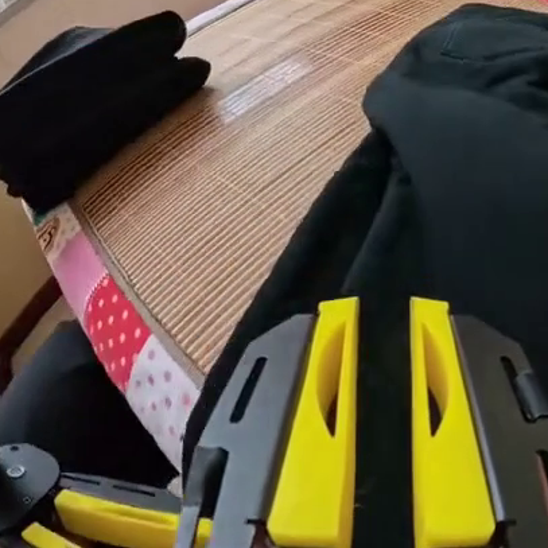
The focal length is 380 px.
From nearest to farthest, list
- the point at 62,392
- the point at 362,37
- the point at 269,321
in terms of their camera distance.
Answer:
the point at 269,321
the point at 62,392
the point at 362,37

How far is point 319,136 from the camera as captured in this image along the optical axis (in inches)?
16.70

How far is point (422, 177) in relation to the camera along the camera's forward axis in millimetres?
265

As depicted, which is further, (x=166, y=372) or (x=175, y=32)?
(x=175, y=32)

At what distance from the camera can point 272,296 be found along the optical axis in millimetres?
286

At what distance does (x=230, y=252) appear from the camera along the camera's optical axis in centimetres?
36.0

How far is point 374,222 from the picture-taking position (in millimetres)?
269

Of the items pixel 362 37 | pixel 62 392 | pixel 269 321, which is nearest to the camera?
pixel 269 321

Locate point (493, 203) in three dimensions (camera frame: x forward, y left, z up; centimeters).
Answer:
(22.4, -14.5, 5.1)

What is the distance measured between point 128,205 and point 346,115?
11.30 inches

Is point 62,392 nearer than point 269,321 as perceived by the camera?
No

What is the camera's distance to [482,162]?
0.244 m

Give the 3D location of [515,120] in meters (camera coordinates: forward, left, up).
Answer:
(0.252, -0.186, 0.132)

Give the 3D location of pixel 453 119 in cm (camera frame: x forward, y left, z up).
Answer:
(27.8, -14.1, 13.3)

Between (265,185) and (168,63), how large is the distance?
1.033 ft

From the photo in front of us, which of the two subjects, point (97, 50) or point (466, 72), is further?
point (97, 50)

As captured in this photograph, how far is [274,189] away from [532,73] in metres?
0.287

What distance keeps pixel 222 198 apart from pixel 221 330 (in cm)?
16.0

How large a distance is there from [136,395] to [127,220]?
0.217 m

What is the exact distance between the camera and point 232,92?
562 mm

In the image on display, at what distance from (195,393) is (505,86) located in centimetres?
38.3

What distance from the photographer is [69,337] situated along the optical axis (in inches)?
17.33

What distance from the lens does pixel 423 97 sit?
1.026 feet
